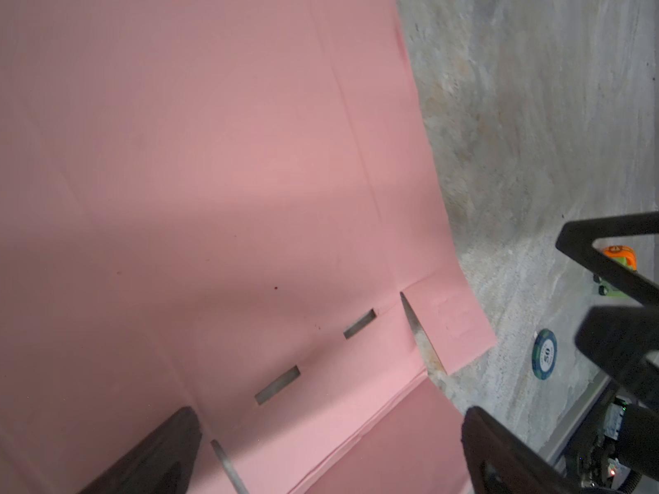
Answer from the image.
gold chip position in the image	not in this picture
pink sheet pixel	x=204, y=171
